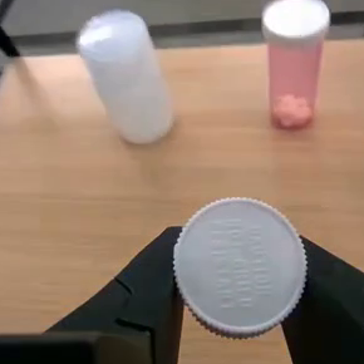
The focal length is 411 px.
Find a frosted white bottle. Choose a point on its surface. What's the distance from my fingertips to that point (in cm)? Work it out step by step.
Where the fingertips would meet: pixel (238, 249), depth ≈ 10.9 cm
Frosted white bottle: pixel (127, 76), depth ≈ 18.3 cm
Forward = object depth − fingertip depth = 18.3 − 10.9 = 7.4 cm
Right of the fingertips ≈ -4.3 cm
Down from the fingertips ≈ -6.4 cm
Total distance = √(forward² + right² + down²) = √(7.4² + (-4.3)² + (-6.4)²) = 10.7 cm
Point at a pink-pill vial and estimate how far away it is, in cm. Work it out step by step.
Pixel: (295, 59)
Edges: (267, 61), (320, 61)
Size in pixels = 320 − 267 = 53 px
True size ≈ 2.2 cm
Depth = focal length × true size / size in pixels = 411 × 2.2 / 53 = 17.1 cm
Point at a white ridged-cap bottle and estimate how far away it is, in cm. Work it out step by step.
Pixel: (239, 267)
Edges: (191, 218), (287, 314)
Size in pixels = √((287 − 191)² + (314 − 218)²) = 136 px
True size ≈ 2.1 cm
Depth = focal length × true size / size in pixels = 411 × 2.1 / 136 = 6.3 cm
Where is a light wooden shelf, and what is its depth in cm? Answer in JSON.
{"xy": [52, 245], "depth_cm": 19.8}
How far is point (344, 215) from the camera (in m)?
0.183
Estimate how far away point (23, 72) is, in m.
0.270
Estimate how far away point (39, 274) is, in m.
0.191
